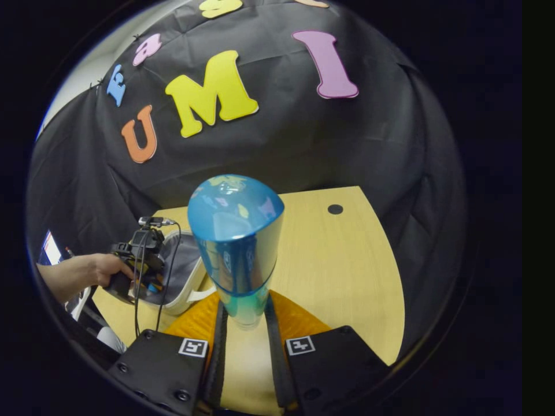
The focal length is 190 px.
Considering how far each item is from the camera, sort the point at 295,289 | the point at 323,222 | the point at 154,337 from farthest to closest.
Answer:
the point at 323,222, the point at 295,289, the point at 154,337

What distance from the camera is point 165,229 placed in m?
0.709

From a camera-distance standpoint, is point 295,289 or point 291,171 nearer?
point 295,289

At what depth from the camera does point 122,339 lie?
0.255 m

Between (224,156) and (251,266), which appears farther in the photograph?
(224,156)

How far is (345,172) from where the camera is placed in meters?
0.720

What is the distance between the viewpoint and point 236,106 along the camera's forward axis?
608mm

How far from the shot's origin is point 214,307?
0.101m

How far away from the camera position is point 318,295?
0.380 meters

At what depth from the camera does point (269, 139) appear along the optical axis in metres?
0.674

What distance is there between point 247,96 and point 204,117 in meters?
0.200

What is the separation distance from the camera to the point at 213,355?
0.056 meters

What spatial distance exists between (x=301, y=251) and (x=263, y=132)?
1.608ft

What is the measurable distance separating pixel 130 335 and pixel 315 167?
2.949 feet

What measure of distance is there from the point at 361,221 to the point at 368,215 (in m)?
0.045

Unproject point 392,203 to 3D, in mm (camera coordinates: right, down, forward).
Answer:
(535, -40, 761)

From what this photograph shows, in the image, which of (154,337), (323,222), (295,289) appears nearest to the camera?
(154,337)

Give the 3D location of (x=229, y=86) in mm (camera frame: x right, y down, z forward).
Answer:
(-146, -519, 559)

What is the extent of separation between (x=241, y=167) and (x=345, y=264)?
0.567 meters

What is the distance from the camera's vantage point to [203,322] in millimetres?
82

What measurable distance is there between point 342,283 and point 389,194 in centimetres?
55.9

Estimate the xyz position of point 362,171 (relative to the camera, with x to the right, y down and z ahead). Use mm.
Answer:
(345, -171, 704)

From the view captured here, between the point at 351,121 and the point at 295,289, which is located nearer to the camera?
the point at 295,289
